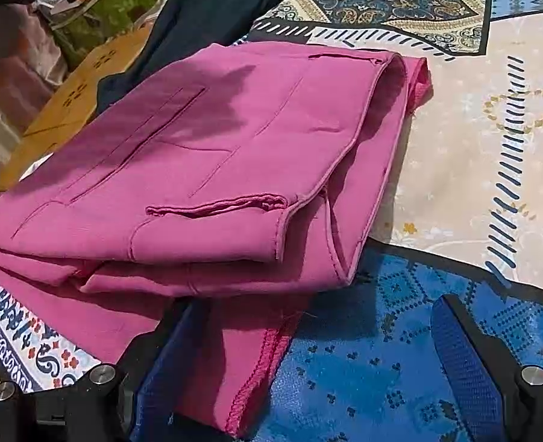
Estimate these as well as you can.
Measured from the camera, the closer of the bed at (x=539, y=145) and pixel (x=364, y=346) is pixel (x=364, y=346).
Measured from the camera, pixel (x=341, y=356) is 11.2 centimetres away.
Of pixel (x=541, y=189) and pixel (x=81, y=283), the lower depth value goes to pixel (x=81, y=283).
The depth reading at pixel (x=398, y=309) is 12.2 centimetres.
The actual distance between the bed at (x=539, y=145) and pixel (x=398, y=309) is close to 14.0 centimetres.
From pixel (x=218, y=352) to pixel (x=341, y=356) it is 4.0 centimetres.
